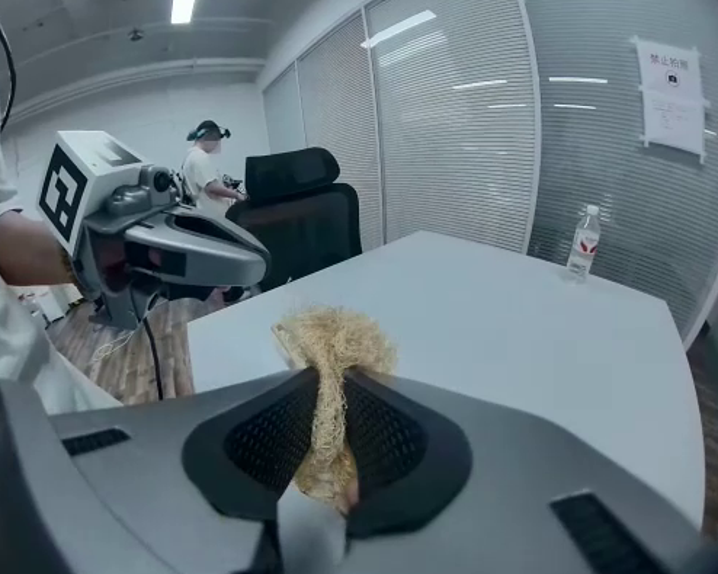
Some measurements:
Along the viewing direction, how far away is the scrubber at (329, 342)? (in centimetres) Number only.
11.6
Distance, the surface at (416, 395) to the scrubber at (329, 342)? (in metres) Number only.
0.055
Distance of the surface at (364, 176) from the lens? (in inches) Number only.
62.5
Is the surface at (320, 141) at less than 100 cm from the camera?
No.
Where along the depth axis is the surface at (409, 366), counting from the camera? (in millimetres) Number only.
343
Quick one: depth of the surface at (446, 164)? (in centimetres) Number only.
110.9
